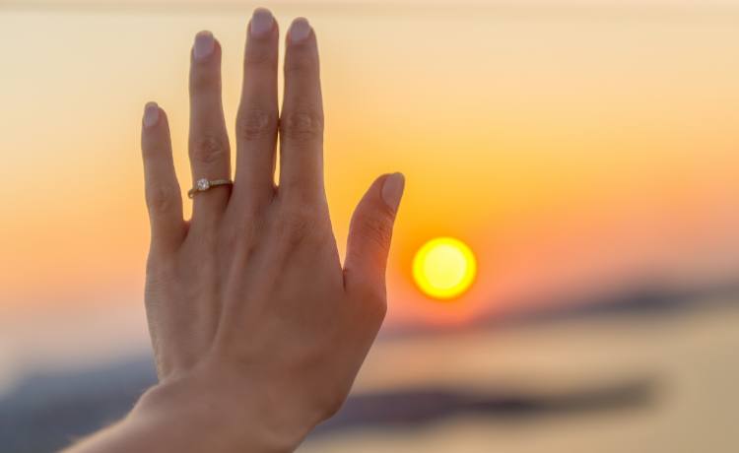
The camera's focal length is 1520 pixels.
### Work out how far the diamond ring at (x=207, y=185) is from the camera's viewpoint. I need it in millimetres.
657 millimetres

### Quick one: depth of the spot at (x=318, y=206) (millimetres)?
642 millimetres

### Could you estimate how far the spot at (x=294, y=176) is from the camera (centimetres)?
64.2 centimetres

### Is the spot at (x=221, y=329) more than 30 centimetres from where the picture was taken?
Yes

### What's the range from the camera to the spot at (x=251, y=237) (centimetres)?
64.1 centimetres

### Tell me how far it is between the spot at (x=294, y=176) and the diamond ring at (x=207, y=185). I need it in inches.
1.6 inches

